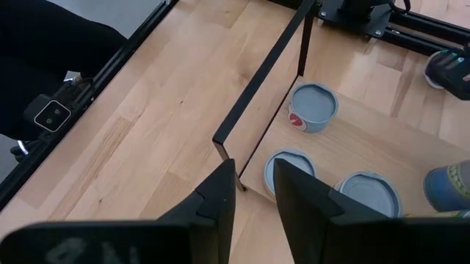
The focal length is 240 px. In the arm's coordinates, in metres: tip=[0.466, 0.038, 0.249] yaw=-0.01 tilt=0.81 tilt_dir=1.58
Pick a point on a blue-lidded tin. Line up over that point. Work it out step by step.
Blue-lidded tin: at (448, 179)
Where the gripper would land: (244, 221)
Gap right in the image ≈ 0.238 m
Gap up in the image ≈ 0.039 m
Image right, in the arm's axes = (cos(yaw), sin(yaw)) = (cos(-0.01), sin(-0.01)) = (1.000, -0.010)
Image up, in the arm's axes = (-sin(yaw), cos(yaw)) = (0.010, 1.000)
Move = gap right * image right + gap up * image up = 0.238 * (1.000, -0.010) + 0.039 * (0.010, 1.000) = (0.238, 0.037) m
New position = tip + move = (0.466, 0.038) + (0.238, 0.037) = (0.704, 0.075) m
Length of the move = sqrt(0.238^2 + 0.037^2) = 0.241 m
Lined up before moving (within 0.02 m)? 0.241 >= 0.02, so no
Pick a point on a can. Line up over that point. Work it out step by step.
Can: at (313, 103)
Where the gripper would land: (244, 221)
Gap right in the image ≈ 0.097 m
Gap up in the image ≈ 0.148 m
Image right, in the arm's axes = (cos(yaw), sin(yaw)) = (cos(-0.01), sin(-0.01)) = (1.000, -0.010)
Image up, in the arm's axes = (-sin(yaw), cos(yaw)) = (0.010, 1.000)
Move = gap right * image right + gap up * image up = 0.097 * (1.000, -0.010) + 0.148 * (0.010, 1.000) = (0.098, 0.147) m
New position = tip + move = (0.466, 0.038) + (0.098, 0.147) = (0.564, 0.185) m
Length of the move = sqrt(0.098^2 + 0.147^2) = 0.177 m
Lined up before moving (within 0.02 m)? 0.177 >= 0.02, so no
